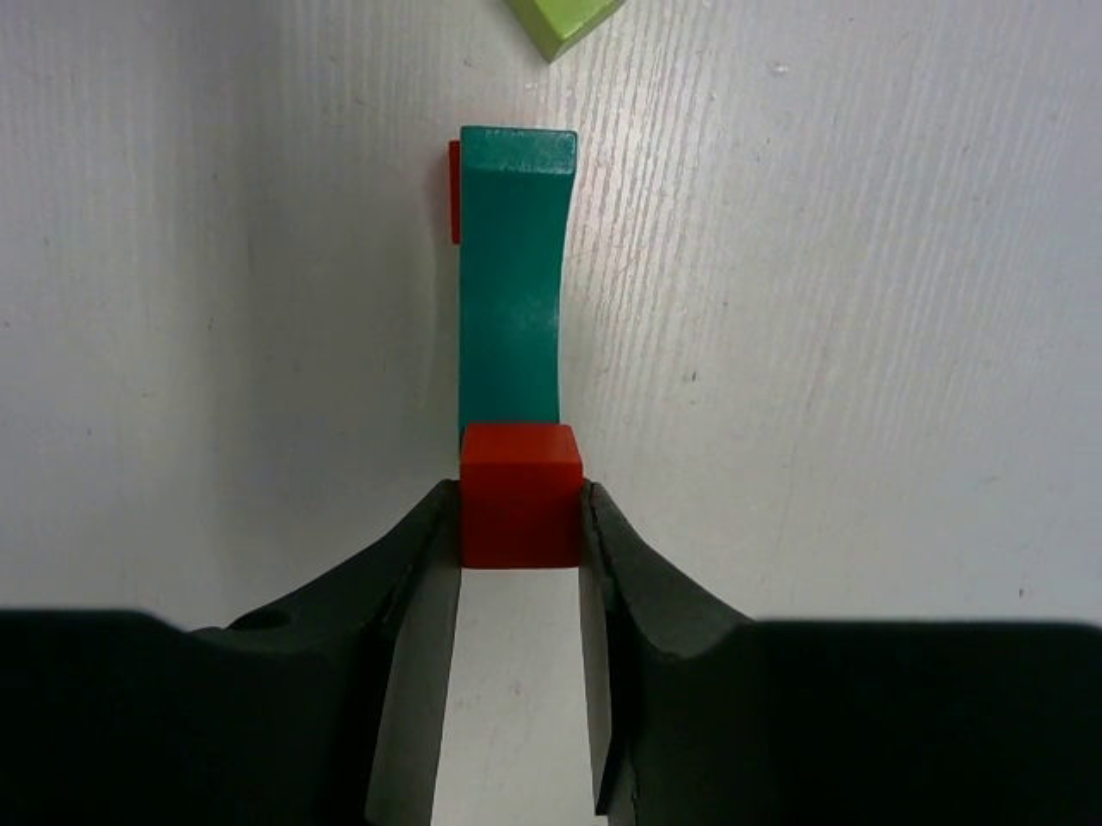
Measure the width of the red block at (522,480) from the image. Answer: about 2.4 cm
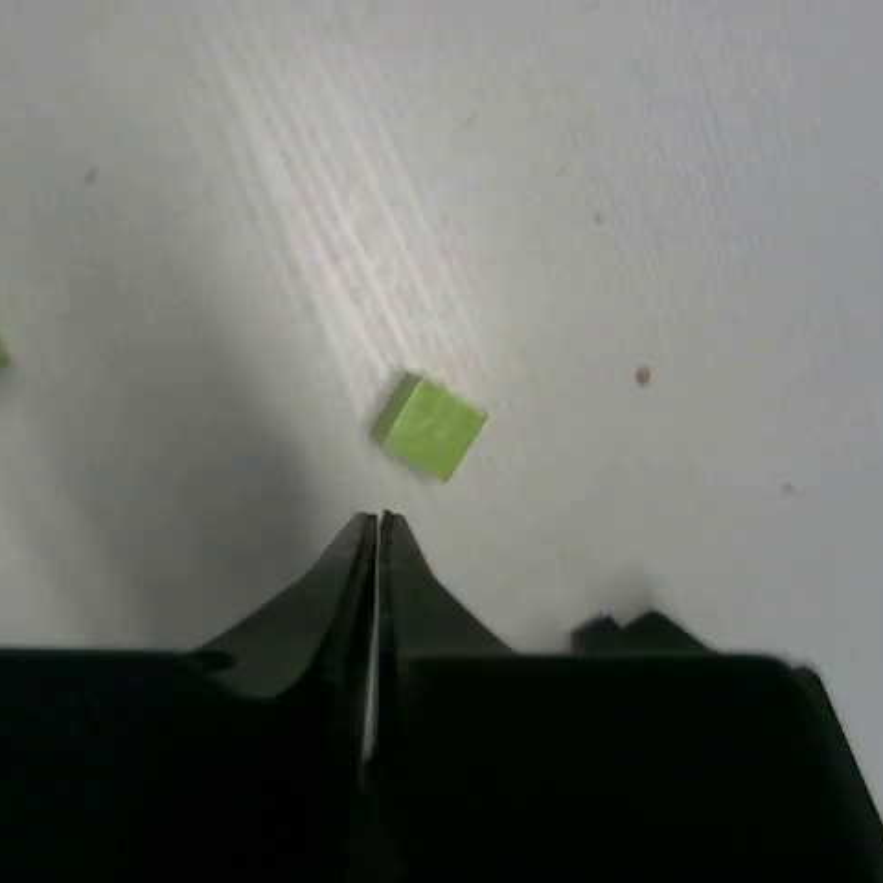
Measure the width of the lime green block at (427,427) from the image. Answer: about 2.9 cm
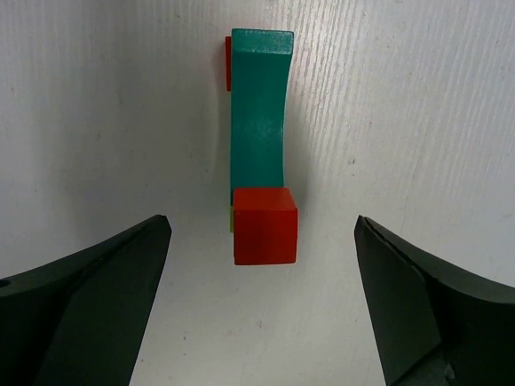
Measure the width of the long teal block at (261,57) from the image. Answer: about 2.4 cm
